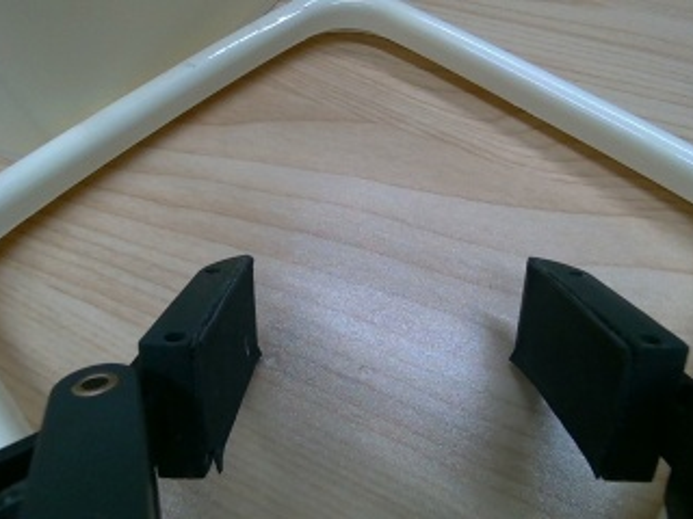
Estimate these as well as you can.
The estimated depth of the surface at (639,420) from the camera is 6.5 cm.
The estimated depth of the surface at (7,213) from the camera is 12.2 cm.
The estimated depth of the surface at (479,305) from the camera is 11.3 cm.
The estimated depth of the surface at (3,98) from the camera is 11.8 cm.
The estimated depth of the surface at (306,310) from the camera is 11.2 cm.
The estimated depth of the surface at (471,264) from the camera is 11.9 cm.
Along the camera's viewing axis, the surface at (596,491) is 9.2 cm out.
As the crow flies, the surface at (306,310) to the surface at (479,305) is 4.1 cm.
